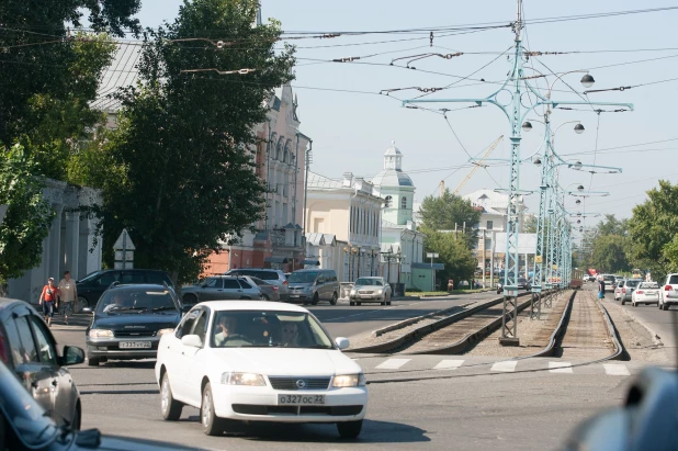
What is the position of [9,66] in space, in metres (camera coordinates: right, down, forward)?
(-9.72, -4.69, 32.19)

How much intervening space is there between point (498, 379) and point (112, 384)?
689 centimetres

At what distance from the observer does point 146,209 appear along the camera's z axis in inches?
1651

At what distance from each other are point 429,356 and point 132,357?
24.2ft

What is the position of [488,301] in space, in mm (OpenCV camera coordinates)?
(9993, 5051, 72875)

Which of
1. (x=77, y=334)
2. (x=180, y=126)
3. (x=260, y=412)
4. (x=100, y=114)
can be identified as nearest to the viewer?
(x=260, y=412)

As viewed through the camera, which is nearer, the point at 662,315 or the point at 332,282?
the point at 662,315

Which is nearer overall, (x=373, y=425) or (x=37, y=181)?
(x=373, y=425)

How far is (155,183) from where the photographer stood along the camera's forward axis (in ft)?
138

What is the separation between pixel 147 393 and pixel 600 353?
14.9 meters

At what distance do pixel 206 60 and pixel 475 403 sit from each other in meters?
27.0

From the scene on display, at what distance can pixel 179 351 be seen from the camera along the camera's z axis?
12359 millimetres

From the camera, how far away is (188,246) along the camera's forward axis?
42125 millimetres

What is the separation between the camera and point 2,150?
3022 centimetres

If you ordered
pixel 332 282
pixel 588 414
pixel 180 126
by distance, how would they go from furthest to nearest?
pixel 332 282 > pixel 180 126 > pixel 588 414

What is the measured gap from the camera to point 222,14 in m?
39.8

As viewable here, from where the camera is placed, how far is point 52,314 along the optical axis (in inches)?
1173

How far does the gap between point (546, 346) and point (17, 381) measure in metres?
25.9

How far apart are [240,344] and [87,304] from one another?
27336mm

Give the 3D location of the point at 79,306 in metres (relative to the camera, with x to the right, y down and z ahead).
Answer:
(-9.32, 2.92, 39.22)

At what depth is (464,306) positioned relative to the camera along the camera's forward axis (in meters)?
60.2

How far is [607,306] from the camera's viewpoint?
6994cm

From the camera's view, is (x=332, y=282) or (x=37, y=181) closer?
(x=37, y=181)
